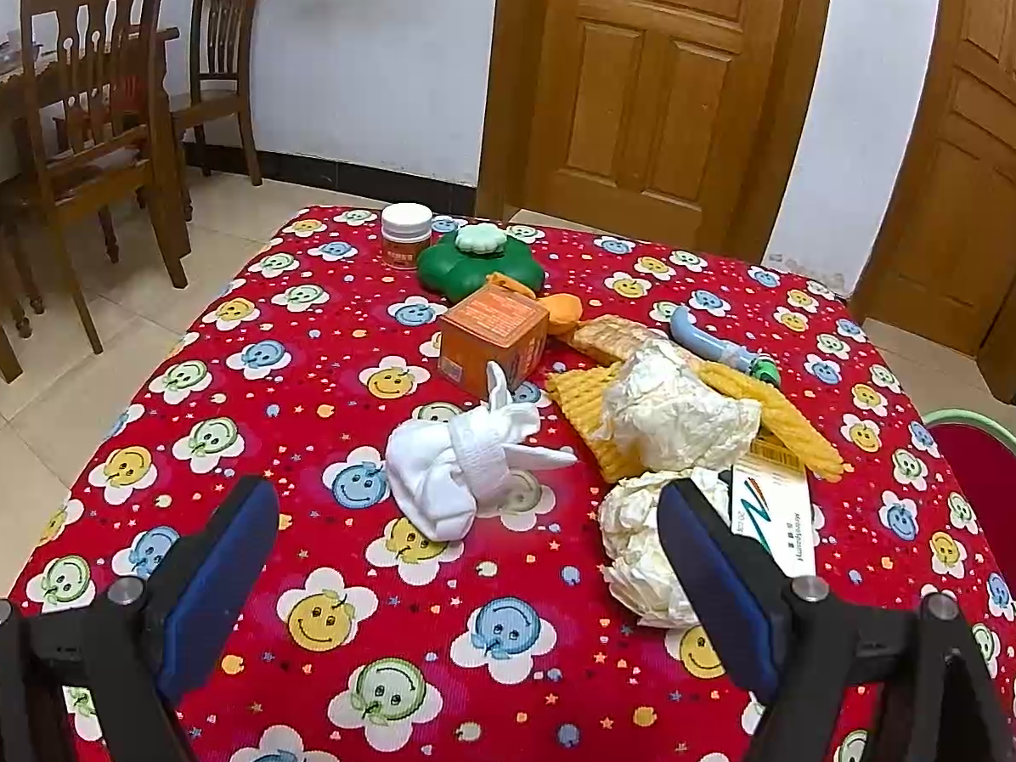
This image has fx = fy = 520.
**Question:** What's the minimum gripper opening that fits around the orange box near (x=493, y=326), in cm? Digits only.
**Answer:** 5.9

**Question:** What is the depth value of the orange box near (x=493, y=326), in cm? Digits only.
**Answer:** 28.2

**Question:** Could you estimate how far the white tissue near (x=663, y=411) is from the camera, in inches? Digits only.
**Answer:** 8.1

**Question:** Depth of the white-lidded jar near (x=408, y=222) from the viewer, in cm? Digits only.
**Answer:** 39.4

